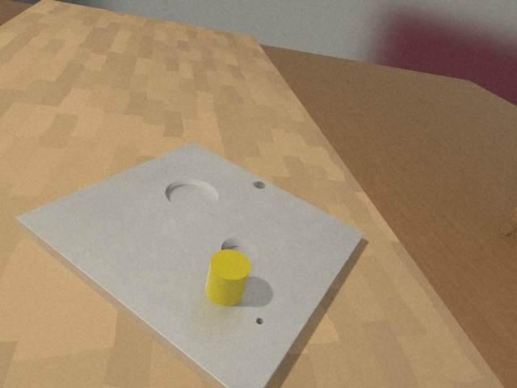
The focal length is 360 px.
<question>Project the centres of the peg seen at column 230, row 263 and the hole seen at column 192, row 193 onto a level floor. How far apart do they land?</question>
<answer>about 11.4 cm</answer>
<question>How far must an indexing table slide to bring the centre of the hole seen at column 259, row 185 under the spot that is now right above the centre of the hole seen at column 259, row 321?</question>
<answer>about 16.3 cm</answer>
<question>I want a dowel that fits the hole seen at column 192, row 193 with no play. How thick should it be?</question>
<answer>about 4.9 cm</answer>
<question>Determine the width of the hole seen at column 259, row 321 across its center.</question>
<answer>about 0.5 cm</answer>
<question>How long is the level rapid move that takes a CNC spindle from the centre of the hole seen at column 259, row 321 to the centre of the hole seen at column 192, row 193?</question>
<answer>about 14.4 cm</answer>
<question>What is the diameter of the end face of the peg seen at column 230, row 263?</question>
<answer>about 2.7 cm</answer>
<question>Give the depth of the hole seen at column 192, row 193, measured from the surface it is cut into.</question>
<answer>about 0.6 cm</answer>
